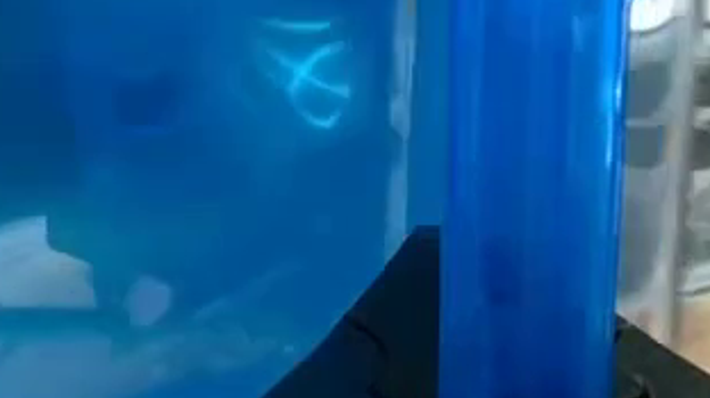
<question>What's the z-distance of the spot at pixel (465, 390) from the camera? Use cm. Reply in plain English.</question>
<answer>6.1 centimetres from the camera.</answer>
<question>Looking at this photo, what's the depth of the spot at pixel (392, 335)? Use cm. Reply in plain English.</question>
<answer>It's about 7.3 centimetres away.</answer>
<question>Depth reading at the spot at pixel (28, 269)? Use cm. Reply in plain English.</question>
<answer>The camera is 16.9 centimetres from the spot at pixel (28, 269).</answer>
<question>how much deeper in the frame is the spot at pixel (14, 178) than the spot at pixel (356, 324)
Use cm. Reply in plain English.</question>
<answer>I'd say 8.7 centimetres.</answer>
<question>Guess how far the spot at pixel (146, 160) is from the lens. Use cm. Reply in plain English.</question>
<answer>The spot at pixel (146, 160) sits about 17.3 centimetres away.</answer>
